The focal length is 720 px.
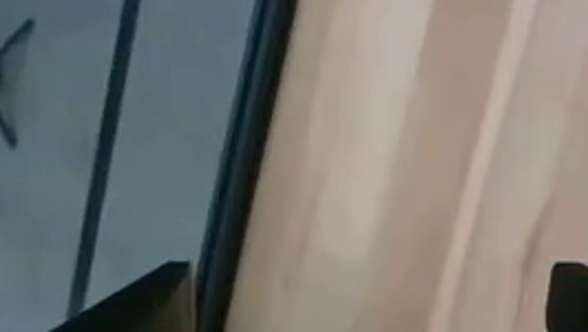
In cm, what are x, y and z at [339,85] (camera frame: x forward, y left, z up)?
(45.5, -2.8, 5.1)

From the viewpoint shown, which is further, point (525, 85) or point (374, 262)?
point (374, 262)

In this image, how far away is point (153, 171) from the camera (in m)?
1.87

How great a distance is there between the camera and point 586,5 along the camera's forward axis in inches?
14.30

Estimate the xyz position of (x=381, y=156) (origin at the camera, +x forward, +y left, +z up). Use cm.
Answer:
(43.3, -5.2, 0.6)

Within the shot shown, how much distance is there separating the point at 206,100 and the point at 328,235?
1.34m

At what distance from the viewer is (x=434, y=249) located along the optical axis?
0.41m

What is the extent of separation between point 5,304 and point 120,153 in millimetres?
720

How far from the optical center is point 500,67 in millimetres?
389

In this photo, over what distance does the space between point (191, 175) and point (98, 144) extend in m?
0.38

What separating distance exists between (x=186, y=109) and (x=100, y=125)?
0.34 metres

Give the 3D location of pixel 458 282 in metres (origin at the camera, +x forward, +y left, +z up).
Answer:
(0.398, -0.091, -0.064)

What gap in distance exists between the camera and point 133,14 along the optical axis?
1944mm

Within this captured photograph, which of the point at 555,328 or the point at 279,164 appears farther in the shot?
the point at 279,164

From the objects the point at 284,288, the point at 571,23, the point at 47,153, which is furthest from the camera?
the point at 47,153

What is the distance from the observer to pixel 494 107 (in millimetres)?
391

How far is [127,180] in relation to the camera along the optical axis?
192.8 centimetres

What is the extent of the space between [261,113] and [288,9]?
0.237 ft

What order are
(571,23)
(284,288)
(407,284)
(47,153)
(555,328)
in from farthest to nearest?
1. (47,153)
2. (284,288)
3. (407,284)
4. (571,23)
5. (555,328)

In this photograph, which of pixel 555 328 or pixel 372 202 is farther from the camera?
pixel 372 202

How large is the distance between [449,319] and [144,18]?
1.67m

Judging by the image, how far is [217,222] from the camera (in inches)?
19.42

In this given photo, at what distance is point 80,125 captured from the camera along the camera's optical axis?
81.27 inches
